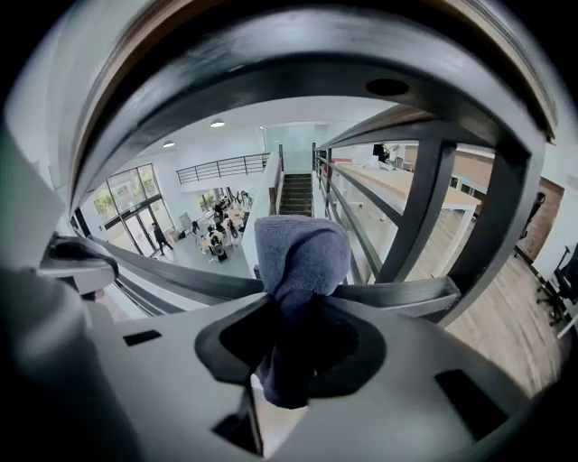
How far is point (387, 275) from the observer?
0.981 ft

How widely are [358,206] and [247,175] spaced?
224.57 inches

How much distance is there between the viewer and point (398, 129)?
23.1cm

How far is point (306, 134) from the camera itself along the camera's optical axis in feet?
21.146

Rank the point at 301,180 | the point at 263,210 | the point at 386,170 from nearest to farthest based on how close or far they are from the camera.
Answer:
the point at 386,170
the point at 263,210
the point at 301,180

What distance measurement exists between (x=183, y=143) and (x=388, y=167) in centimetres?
912.6

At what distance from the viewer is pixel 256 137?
5.529 meters

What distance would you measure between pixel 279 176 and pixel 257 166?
1551mm

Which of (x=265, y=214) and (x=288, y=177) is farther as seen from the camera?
(x=288, y=177)

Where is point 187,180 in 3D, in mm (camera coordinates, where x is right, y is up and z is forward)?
(-6077, 2883, 6846)

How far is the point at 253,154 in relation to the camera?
6.033 metres

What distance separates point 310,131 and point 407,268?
8.058 meters

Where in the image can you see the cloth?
(302,257)

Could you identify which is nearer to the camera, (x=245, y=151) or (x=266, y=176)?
(x=266, y=176)

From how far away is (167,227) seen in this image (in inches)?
259.60

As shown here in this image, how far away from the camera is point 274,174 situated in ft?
15.961

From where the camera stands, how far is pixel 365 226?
1.786 meters

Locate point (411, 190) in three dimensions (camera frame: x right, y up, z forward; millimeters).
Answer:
(237, 72, 207)
